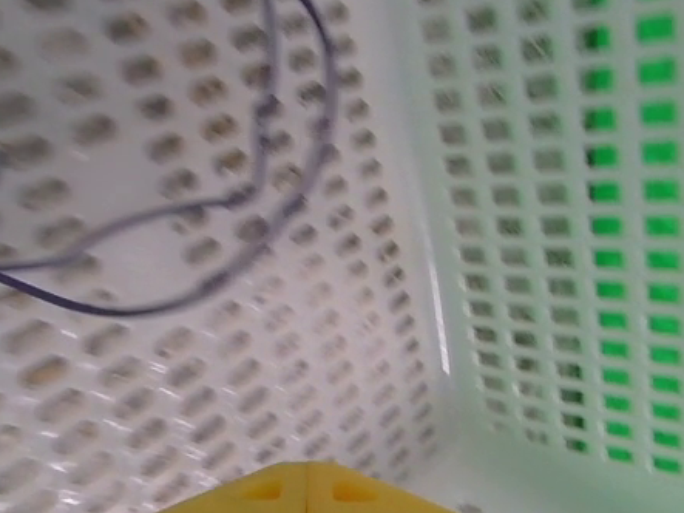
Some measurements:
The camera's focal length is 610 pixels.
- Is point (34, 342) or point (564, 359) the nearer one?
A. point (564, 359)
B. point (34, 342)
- B
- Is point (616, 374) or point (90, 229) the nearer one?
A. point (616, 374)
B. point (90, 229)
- B
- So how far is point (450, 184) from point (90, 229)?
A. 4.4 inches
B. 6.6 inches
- A
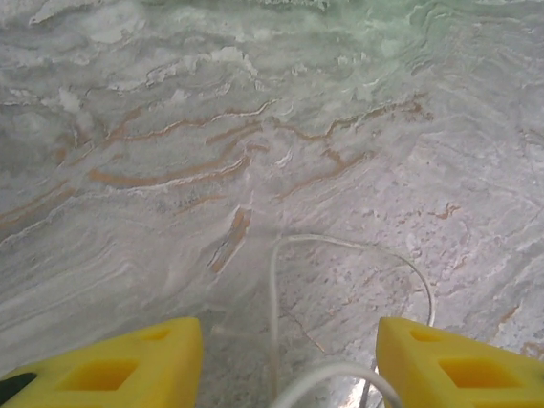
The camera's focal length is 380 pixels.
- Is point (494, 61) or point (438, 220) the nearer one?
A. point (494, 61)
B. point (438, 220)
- B
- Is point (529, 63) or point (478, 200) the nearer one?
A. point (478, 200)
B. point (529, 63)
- A
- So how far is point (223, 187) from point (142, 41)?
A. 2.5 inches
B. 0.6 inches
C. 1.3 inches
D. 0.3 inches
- A
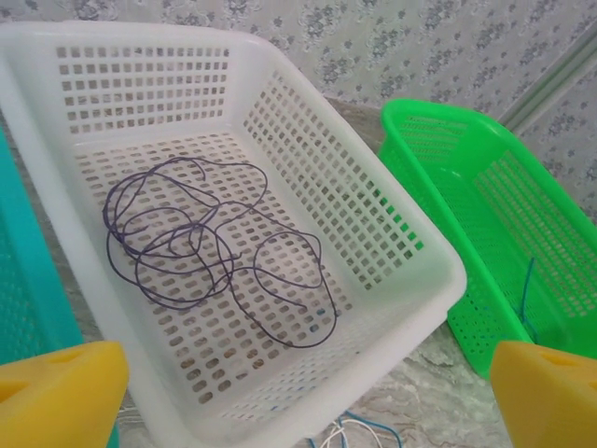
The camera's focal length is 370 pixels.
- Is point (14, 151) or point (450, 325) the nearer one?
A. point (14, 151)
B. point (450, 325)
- A
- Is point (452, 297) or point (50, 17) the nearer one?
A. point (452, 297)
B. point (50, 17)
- A
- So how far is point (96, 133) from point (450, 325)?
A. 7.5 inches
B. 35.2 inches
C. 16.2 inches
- C
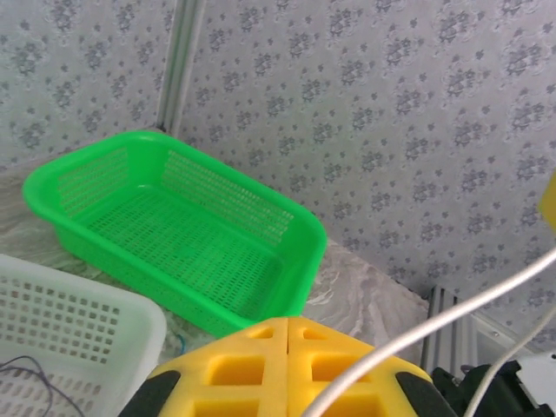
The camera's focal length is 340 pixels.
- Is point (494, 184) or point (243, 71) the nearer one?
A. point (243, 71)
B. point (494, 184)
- B
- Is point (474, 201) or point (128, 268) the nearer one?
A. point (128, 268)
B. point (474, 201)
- A
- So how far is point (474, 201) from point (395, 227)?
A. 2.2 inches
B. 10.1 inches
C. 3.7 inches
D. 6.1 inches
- D
